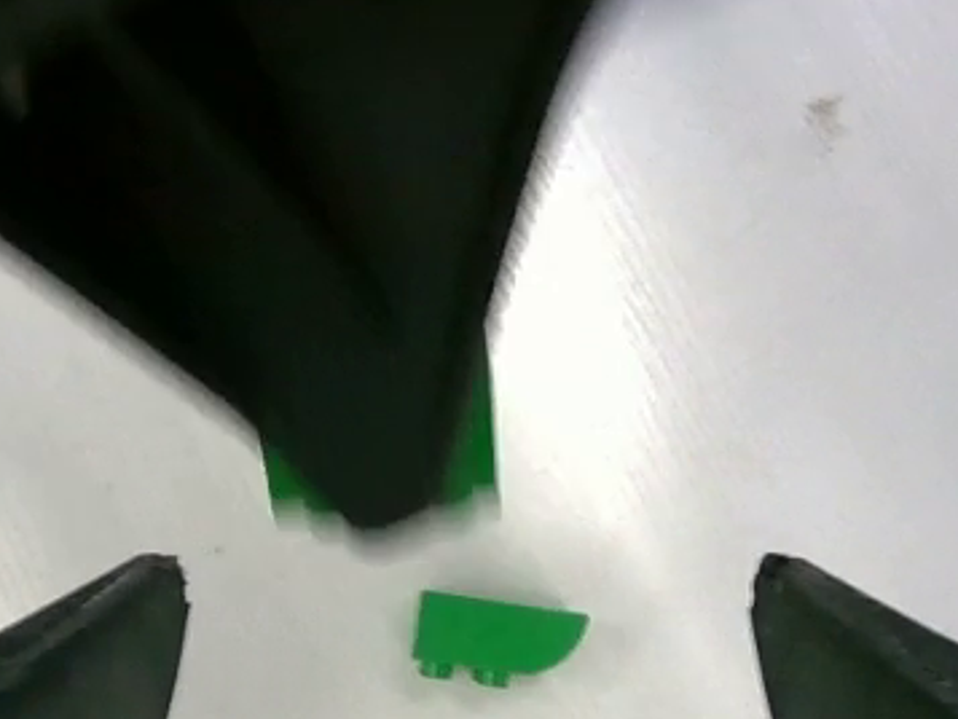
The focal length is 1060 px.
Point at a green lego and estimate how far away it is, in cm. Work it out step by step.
Location: (492, 637)
Endpoints: (418, 631), (566, 654)
Apparent size = √((566 − 418)² + (654 − 631)²) = 150 px
Real size ≈ 4.1 cm
Depth = focal length × real size / apparent size = 1060 × 4.1 / 150 = 29.0 cm
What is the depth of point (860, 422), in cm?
33.9
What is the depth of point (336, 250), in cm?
11.4
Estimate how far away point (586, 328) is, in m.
0.339
